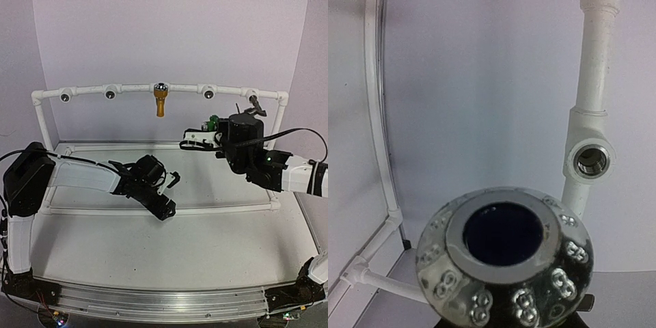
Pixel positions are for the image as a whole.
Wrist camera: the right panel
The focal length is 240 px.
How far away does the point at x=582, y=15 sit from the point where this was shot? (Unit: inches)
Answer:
Approximately 14.9 in.
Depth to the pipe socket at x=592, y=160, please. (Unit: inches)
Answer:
Approximately 6.6 in.
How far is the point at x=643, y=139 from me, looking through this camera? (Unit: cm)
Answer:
Approximately 44.4 cm.
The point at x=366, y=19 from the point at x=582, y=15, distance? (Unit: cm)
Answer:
Approximately 42.8 cm.
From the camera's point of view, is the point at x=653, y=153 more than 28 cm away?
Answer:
Yep.
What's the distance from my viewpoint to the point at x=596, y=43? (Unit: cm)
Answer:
Approximately 15.4 cm.
